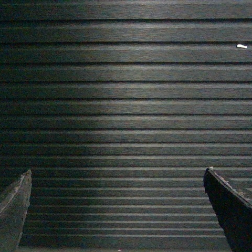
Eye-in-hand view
where's the small white fleck located at (241, 46) from the tool tip, lateral vertical and depth
Reply in plain English. -> 158 millimeters right, 31 millimeters up and 189 millimeters forward, gripper frame.
